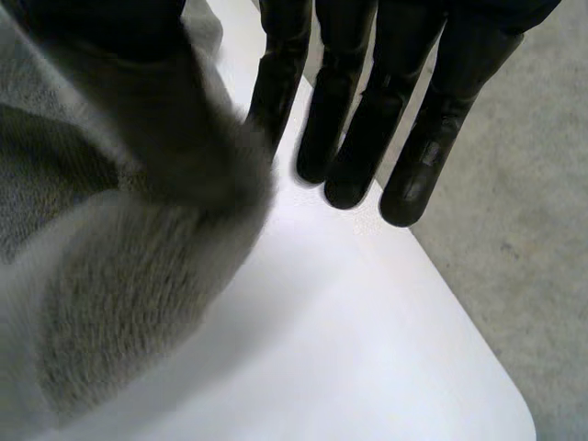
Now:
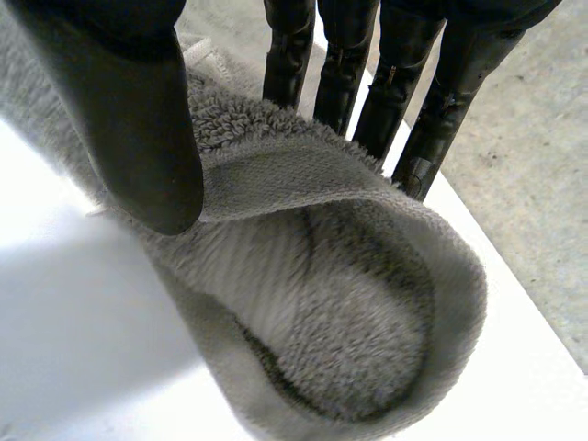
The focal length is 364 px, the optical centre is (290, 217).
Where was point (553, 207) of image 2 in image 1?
[462, 196]
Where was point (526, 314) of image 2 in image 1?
[433, 299]
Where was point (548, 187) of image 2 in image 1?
[457, 179]
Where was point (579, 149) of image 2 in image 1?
[482, 141]
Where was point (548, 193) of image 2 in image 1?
[458, 183]
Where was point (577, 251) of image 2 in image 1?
[483, 237]
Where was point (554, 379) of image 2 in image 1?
[444, 359]
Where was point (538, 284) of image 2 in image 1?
[452, 269]
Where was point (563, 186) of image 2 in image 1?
[470, 177]
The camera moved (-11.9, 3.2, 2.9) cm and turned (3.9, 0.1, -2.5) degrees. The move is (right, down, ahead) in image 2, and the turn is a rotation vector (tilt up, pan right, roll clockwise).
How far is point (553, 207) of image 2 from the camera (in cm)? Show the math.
In image 1: (462, 196)
Lens distortion: small
With the camera's turn undone = (462, 196) rotated by (-3.9, -0.1, 2.5) degrees = (461, 228)
Parallax in x = 461 - 553 = -92 px
Pixels from centre = 461 - 290 = 171 px
Depth = (focal length * move right - pixels from centre * move ahead) / parallax = (364 * (-11.9) - 171 * 2.9) / (-92) = (-4331.6 - 495.9) / (-92) = -4827.5 / (-92) = 52.5 cm
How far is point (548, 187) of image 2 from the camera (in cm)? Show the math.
In image 1: (457, 179)
Lens distortion: small
With the camera's turn undone = (457, 179) rotated by (-3.9, -0.1, 2.5) degrees = (457, 211)
Parallax in x = 457 - 548 = -91 px
Pixels from centre = 457 - 290 = 167 px
Depth = (focal length * move right - pixels from centre * move ahead) / parallax = (364 * (-11.9) - 167 * 2.9) / (-91) = (-4331.6 - 484.3) / (-91) = -4815.9 / (-91) = 52.9 cm
